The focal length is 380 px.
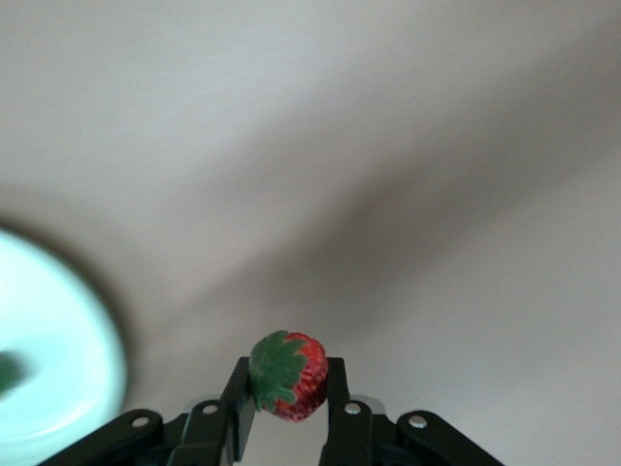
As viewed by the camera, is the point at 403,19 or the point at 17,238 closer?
the point at 403,19

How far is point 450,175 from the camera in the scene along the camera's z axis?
0.243 meters

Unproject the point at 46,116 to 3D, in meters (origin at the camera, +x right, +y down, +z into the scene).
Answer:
(-0.156, -0.071, 0.218)

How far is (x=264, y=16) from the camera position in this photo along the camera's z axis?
20.9 centimetres

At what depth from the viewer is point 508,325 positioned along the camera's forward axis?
0.281 metres

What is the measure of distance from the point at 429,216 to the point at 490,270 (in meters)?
0.063

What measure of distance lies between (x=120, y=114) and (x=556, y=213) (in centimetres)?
28.8

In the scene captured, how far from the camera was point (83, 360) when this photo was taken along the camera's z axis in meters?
0.255

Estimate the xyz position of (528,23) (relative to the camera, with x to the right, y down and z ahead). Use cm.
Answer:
(12.6, -12.5, 21.9)

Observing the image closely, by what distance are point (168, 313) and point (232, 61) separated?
0.168m

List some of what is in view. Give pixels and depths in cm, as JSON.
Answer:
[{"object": "strawberry", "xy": [289, 376], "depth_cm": 13.6}]

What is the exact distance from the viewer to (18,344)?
0.253m

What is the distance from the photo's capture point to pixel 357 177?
0.240 meters

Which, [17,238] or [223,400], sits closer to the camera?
[223,400]

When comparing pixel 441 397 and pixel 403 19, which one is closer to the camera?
pixel 403 19

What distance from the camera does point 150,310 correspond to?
0.845 feet

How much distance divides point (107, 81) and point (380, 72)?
0.521ft

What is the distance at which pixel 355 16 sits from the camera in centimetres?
21.2
